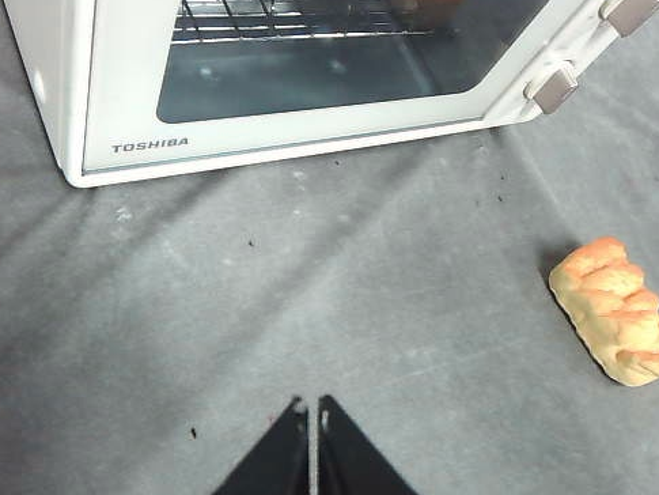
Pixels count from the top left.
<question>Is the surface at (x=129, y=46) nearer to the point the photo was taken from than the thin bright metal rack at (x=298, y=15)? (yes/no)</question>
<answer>yes</answer>
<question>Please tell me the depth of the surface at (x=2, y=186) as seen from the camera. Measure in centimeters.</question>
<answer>33.9 centimeters</answer>
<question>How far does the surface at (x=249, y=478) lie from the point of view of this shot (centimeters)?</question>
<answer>8.5 centimeters</answer>
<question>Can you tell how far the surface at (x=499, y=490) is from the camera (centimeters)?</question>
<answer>36.4 centimeters</answer>
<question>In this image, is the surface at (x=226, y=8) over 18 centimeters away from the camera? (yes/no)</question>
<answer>yes</answer>
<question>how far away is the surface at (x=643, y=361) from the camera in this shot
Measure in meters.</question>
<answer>0.409 meters</answer>
